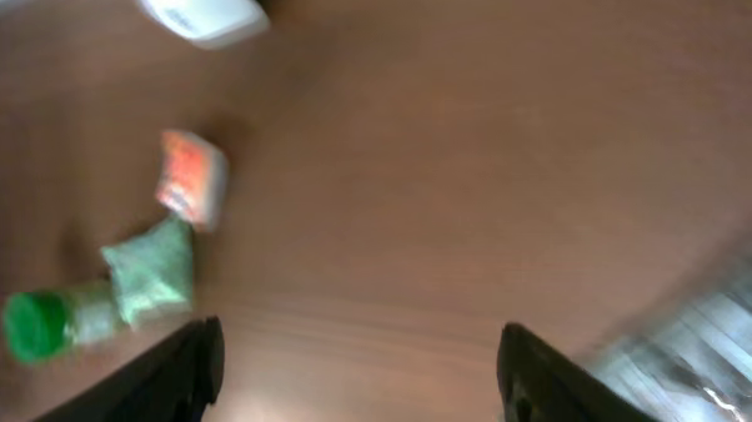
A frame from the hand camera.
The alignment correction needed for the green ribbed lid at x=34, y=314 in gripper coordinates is 298 mm left and 187 mm down.
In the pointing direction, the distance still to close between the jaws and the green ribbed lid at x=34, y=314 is 224 mm.
